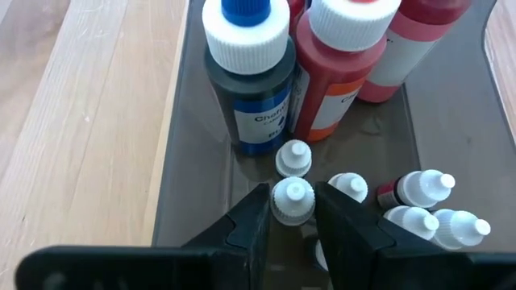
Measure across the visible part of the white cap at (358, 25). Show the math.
Physical size ~ 2.6 cm
Endpoints: (310, 25), (388, 25)
Size in the image = 388 - 310 = 78 px
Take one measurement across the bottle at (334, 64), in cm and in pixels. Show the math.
Physical size ~ 3.0 cm
Endpoints: (297, 52), (366, 75)
Size in the image = sqrt((366 - 297)**2 + (75 - 52)**2) = 73 px
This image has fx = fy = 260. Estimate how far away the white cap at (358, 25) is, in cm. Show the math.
Depth = focal length * physical size / size in the image = 260 * 2.6 / 78 = 8.7 cm
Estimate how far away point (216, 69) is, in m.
0.100
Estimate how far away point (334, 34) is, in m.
0.090
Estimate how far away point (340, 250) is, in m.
0.075
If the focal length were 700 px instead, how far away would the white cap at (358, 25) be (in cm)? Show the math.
Depth = focal length * physical size / size in the image = 700 * 2.6 / 78 = 23.3 cm
